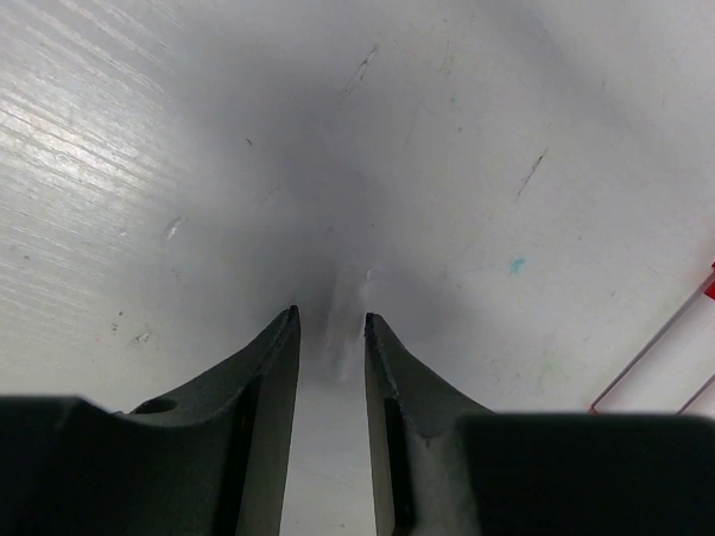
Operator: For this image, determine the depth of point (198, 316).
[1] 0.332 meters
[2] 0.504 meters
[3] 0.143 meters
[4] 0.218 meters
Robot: 3
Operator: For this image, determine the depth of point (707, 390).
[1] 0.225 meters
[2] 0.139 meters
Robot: 1
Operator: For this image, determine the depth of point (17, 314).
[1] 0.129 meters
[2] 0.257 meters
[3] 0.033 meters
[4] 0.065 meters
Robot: 1
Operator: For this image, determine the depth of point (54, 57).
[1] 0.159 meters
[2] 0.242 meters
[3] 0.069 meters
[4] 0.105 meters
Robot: 4
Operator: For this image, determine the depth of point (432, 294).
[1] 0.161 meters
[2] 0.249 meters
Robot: 1
